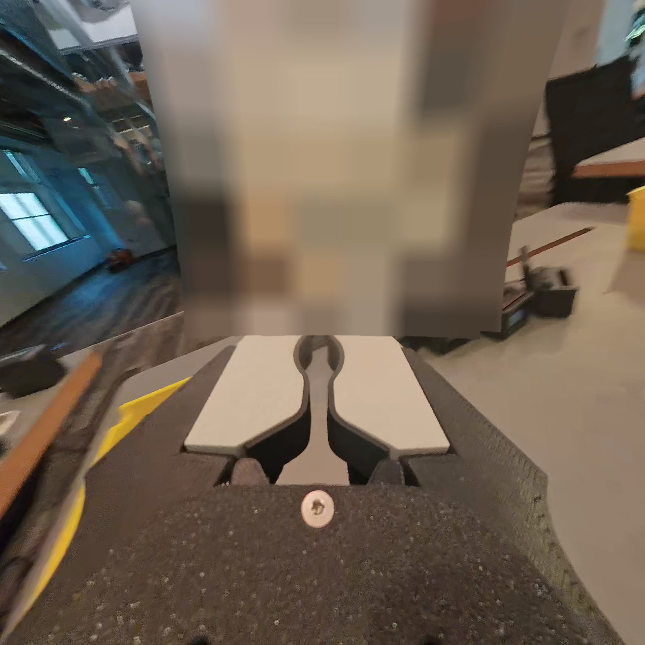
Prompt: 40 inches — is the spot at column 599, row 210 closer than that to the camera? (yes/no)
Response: yes

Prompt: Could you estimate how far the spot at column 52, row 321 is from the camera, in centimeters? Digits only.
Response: 370.9

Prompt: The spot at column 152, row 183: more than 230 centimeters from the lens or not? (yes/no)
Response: yes

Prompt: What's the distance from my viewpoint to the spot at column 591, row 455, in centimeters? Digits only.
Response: 24.5

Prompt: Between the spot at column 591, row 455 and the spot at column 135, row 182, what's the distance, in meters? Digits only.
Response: 6.421

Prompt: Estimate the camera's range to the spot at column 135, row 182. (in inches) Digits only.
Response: 191.5

